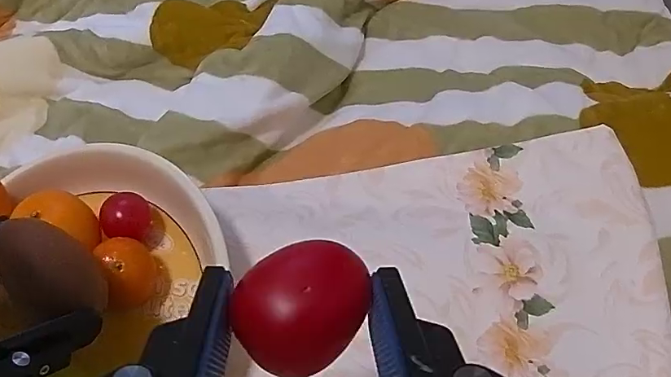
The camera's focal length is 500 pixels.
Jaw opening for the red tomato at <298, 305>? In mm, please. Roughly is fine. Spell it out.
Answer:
thirty-three millimetres
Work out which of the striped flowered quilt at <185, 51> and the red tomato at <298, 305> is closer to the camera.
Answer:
the red tomato
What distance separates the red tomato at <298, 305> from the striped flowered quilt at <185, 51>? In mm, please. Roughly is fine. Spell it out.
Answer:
five hundred ninety-one millimetres
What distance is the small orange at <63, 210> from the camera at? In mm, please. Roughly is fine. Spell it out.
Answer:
two hundred fifty millimetres
